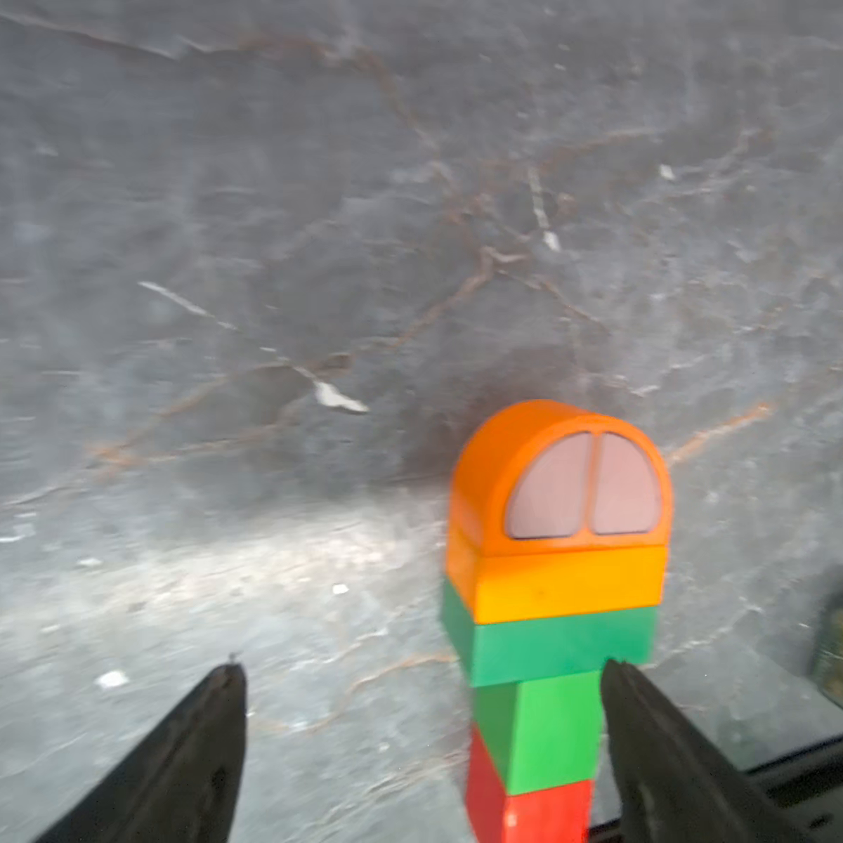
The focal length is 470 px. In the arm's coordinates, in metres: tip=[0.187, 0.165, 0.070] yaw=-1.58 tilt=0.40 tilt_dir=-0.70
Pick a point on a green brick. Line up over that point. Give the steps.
Green brick: pixel (536, 718)
Spot straight below the gripper: (378, 549)
Error right in the picture ≈ 0.044 m
Error up in the picture ≈ -0.043 m
Picture right, in the arm's axes = (cos(yaw), sin(yaw)) = (cos(-1.58), sin(-1.58)) = (-0.009, -1.000)
Picture up, in the arm's axes = (-sin(yaw), cos(yaw)) = (1.000, -0.009)
Move = error right × picture right + error up × picture up = 0.044 × (-0.009, -1.000) + (-0.043) × (1.000, -0.009) = (-0.043, -0.044) m
New position = tip + move = (0.187, 0.165) + (-0.043, -0.044) = (0.144, 0.121) m
Distance to move = √((-0.043)² + (-0.044)²) = 0.062 m
Lined up before the move (within 0.02 m)? 0.062 ≥ 0.02, so no
